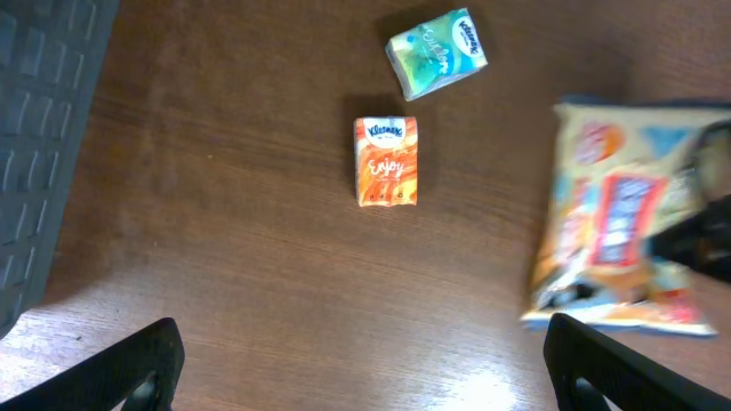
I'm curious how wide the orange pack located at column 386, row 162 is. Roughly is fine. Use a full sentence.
The real width of the orange pack located at column 386, row 162 is roughly 5 cm.
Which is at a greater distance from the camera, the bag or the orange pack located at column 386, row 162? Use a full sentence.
Of the pair the bag and the orange pack located at column 386, row 162, the one farther out is the bag.
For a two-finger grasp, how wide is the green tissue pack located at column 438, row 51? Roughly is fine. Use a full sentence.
Side to side, the width of the green tissue pack located at column 438, row 51 is about 7 cm.
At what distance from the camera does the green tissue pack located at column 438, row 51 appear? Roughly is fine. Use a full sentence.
Looking through the camera, the green tissue pack located at column 438, row 51 is about 31 cm away.
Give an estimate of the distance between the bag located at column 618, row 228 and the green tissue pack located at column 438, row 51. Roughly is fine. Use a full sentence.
Measured point to point, the bag and the green tissue pack located at column 438, row 51 are 25 cm apart.
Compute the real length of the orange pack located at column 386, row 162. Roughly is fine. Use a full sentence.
The true length of the orange pack located at column 386, row 162, not its pixel size, is 7 cm.
